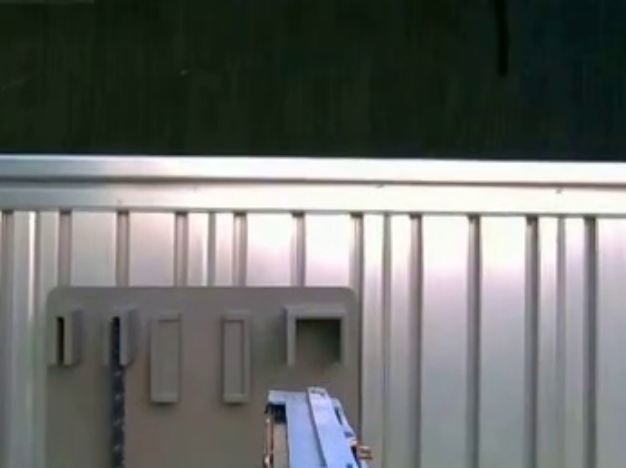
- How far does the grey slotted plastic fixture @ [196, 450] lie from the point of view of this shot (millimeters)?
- Roughly 465 millimeters from the viewpoint.
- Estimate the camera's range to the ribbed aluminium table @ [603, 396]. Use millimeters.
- The depth is 491 millimeters.
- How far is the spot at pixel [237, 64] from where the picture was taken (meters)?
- It's about 1.301 meters away.
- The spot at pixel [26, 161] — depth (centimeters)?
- Its depth is about 47.8 centimeters.
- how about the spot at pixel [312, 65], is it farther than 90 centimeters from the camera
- Yes.
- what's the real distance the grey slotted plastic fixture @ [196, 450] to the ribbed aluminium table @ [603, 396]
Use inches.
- They're about 10.9 inches apart.
